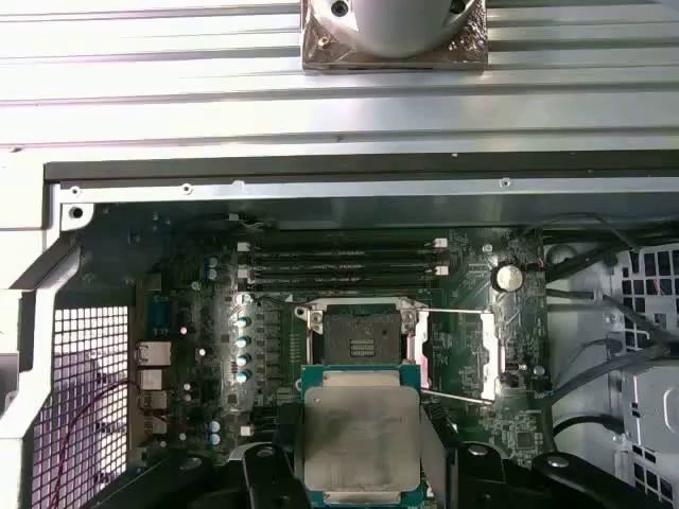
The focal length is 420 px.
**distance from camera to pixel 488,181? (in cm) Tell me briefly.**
Approximately 18.1 centimetres.

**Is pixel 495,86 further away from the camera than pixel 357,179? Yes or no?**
yes

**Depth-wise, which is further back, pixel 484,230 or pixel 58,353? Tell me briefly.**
The farther one is pixel 484,230.

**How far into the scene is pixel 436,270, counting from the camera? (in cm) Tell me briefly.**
Roughly 31.1 centimetres.

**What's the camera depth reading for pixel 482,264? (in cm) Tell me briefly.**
About 32.6 centimetres.

